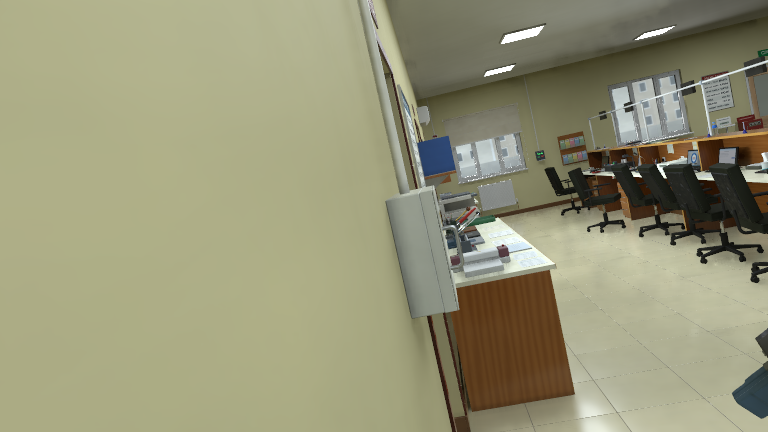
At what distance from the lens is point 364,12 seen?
1.428 m

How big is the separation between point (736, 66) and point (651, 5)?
18.398ft

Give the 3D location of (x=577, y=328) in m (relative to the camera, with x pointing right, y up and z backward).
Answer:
(1.553, -0.903, -4.341)

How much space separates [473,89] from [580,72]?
2484 mm

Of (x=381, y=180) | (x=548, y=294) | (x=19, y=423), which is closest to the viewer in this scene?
(x=19, y=423)

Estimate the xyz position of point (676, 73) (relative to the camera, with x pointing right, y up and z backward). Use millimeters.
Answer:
(6733, 3280, -12450)

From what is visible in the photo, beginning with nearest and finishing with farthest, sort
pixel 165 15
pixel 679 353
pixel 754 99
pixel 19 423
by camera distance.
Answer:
pixel 19 423, pixel 165 15, pixel 679 353, pixel 754 99

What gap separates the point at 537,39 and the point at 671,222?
141.04 inches

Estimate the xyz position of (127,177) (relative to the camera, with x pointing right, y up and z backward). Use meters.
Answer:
(-0.119, 0.018, -0.250)

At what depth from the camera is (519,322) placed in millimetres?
3228

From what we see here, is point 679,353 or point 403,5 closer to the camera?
point 679,353

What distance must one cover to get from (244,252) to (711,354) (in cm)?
376.5

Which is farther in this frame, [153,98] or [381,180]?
[381,180]

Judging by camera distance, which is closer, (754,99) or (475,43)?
(475,43)

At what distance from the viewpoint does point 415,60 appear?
8408 millimetres

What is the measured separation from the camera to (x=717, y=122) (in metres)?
12.126

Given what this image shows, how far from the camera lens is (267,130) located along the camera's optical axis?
48.4 cm

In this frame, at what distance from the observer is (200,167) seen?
33.0 cm

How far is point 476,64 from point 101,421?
33.936 ft

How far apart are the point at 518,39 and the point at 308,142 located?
848.5cm

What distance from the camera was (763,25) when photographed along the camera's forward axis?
12.125 meters

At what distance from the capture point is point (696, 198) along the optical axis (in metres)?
5.186

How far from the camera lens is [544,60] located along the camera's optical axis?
1130.6 centimetres
